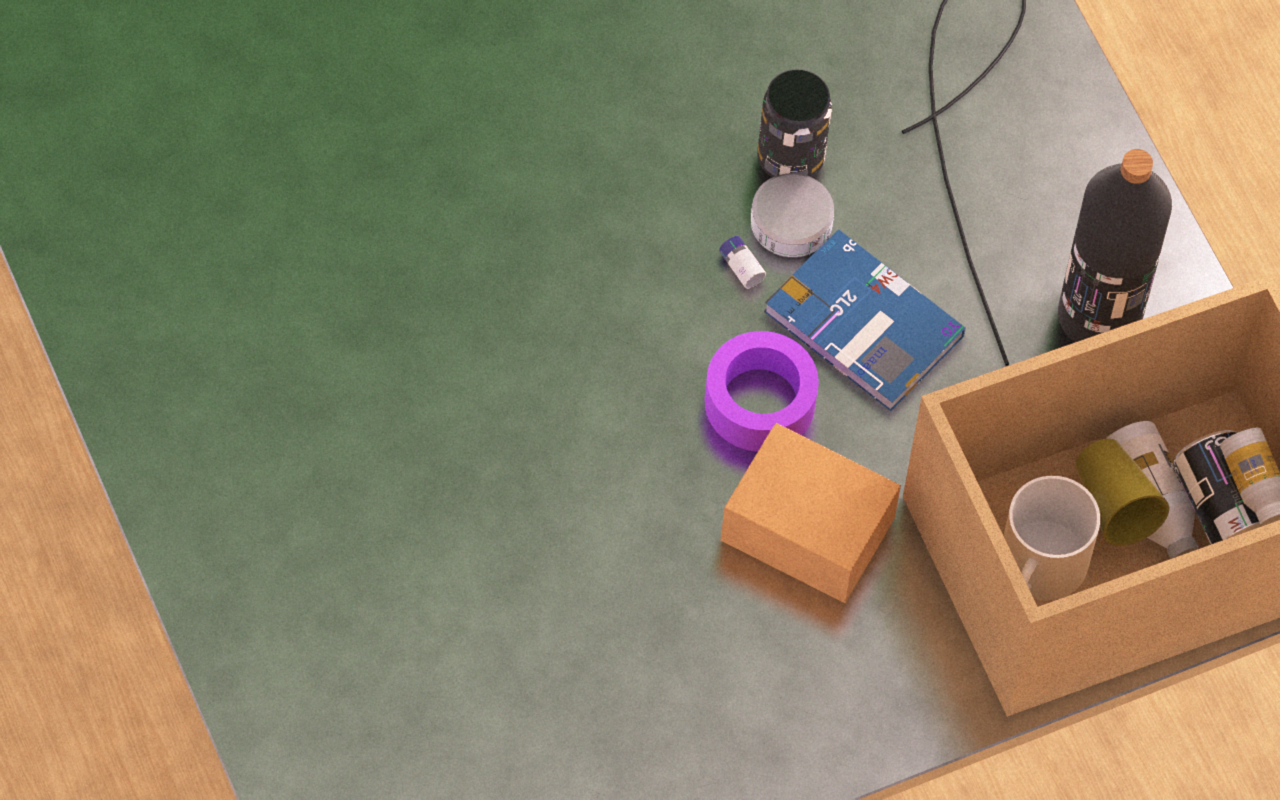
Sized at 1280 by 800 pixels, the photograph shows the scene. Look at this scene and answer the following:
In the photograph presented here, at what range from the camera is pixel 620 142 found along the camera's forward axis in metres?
5.247

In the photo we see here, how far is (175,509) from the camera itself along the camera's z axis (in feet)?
16.509

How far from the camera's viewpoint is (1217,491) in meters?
4.968

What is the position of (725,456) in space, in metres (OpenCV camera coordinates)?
(0.087, 0.057, 5.082)

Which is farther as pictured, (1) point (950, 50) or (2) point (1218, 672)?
(2) point (1218, 672)

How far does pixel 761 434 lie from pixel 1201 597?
0.482 meters

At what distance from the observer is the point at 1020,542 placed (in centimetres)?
493.7

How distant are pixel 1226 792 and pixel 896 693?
1.076 metres

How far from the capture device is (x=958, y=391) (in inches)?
192.02

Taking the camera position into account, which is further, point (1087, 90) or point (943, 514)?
point (1087, 90)

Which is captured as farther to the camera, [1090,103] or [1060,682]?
[1090,103]

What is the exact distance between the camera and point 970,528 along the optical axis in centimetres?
486.1

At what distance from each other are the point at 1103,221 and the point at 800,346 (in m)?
0.349

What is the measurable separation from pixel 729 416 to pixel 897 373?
188 mm

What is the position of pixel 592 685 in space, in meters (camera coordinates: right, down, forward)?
(-0.047, 0.282, 4.960)

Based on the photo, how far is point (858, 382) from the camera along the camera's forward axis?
16.806 ft

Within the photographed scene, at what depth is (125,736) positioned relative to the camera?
5.916m
